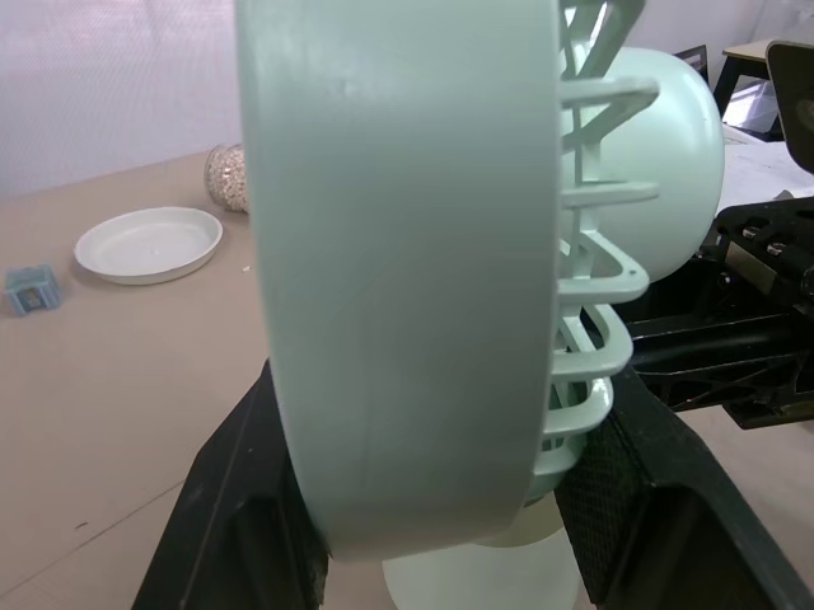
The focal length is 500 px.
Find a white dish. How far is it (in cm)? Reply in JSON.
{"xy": [149, 244], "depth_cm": 39.8}
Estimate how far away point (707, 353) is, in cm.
11.4
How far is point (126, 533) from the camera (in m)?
0.21
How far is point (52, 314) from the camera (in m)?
0.33
